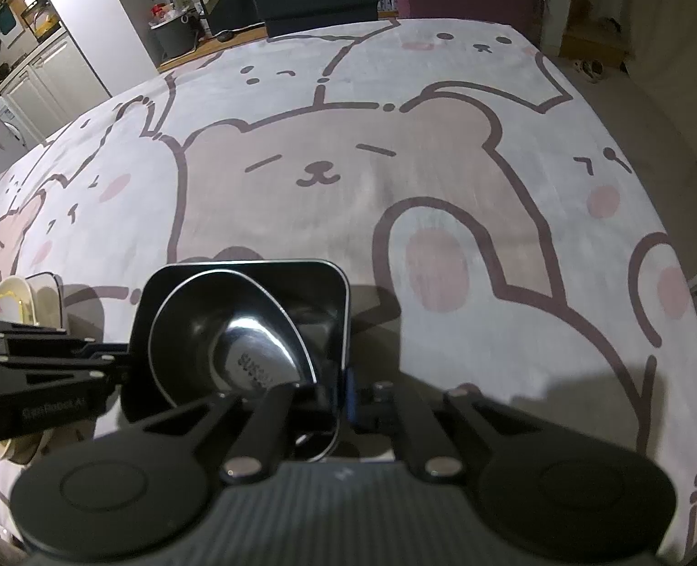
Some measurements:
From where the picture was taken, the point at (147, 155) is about 338 millimeters away.
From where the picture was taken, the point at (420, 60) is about 345 millimeters away.
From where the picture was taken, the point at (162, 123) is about 365 millimeters away.
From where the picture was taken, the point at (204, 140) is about 328 millimeters away.
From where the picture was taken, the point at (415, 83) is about 323 millimeters away.
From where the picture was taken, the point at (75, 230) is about 309 millimeters away.
